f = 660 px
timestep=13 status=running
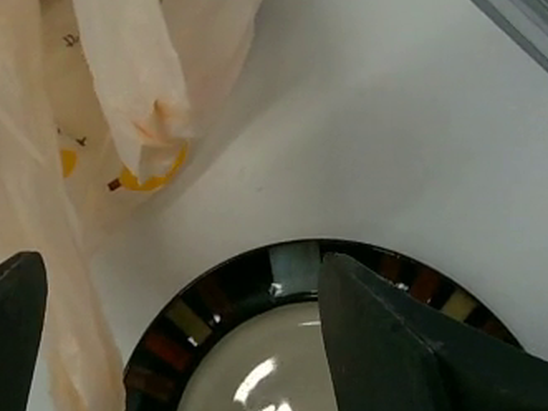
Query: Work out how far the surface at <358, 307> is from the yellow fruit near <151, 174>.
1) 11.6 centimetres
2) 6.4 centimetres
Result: 1
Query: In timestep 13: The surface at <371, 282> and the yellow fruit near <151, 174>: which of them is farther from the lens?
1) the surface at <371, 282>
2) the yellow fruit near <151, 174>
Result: 2
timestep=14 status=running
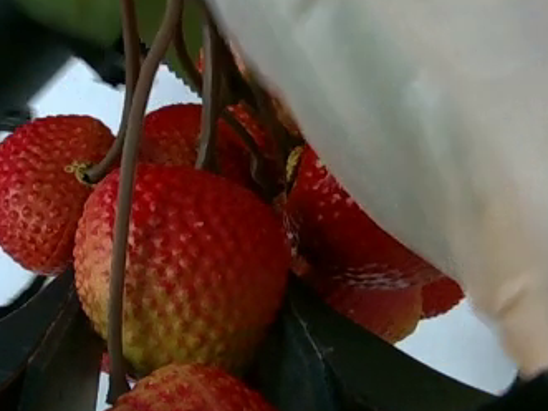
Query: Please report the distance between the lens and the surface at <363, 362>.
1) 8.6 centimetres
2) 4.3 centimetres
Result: 1
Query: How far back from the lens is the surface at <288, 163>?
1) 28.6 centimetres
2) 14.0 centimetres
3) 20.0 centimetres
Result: 2
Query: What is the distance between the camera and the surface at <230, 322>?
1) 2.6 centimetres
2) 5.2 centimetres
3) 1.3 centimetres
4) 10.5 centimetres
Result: 4
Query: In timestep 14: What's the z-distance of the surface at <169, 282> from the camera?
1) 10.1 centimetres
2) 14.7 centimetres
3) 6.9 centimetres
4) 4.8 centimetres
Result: 1
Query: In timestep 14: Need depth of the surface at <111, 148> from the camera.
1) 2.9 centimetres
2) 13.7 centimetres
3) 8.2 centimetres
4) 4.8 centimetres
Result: 2
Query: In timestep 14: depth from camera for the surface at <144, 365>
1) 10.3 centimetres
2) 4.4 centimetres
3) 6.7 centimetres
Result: 1
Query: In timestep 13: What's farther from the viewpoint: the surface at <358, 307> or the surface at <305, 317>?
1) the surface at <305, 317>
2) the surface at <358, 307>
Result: 1
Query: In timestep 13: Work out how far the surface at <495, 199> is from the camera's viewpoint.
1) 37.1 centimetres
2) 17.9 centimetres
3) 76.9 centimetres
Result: 1
